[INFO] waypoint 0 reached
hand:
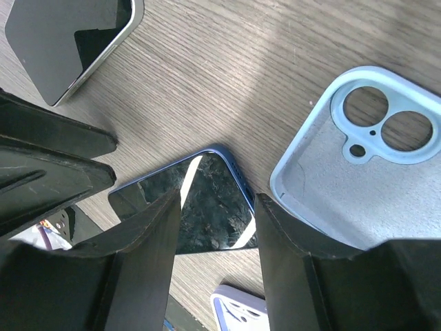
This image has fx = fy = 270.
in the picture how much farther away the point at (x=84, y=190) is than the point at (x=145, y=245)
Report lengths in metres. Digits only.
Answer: 0.075
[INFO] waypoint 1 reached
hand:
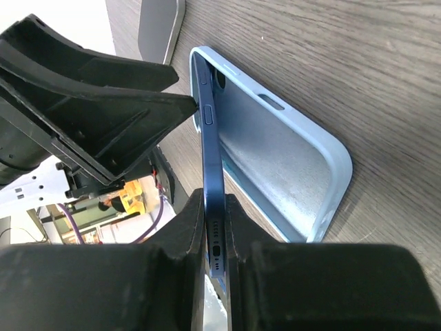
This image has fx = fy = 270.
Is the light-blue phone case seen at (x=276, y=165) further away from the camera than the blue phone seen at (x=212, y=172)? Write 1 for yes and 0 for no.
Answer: 1
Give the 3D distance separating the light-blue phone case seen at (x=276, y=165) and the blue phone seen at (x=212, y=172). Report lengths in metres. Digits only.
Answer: 0.070
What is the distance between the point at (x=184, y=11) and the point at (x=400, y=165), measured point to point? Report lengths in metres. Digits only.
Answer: 0.197
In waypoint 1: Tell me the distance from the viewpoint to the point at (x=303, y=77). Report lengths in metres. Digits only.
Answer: 0.126
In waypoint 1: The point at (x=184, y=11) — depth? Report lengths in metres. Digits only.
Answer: 0.217
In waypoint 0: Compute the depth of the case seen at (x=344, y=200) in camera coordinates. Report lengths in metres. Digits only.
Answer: 0.129
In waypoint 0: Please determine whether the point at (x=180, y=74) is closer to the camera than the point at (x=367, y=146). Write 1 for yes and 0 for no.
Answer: 0
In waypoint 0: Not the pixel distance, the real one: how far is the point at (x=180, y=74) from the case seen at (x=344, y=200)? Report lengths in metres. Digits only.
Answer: 0.109
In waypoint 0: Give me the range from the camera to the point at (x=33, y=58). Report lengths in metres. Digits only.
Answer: 0.211
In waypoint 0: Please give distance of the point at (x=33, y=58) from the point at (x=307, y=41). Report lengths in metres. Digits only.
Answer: 0.213
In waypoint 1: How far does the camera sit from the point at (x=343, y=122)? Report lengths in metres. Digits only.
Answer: 0.114
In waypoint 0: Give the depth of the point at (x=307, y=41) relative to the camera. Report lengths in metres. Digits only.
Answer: 0.109
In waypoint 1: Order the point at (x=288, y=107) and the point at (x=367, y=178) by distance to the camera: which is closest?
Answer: point at (x=367, y=178)
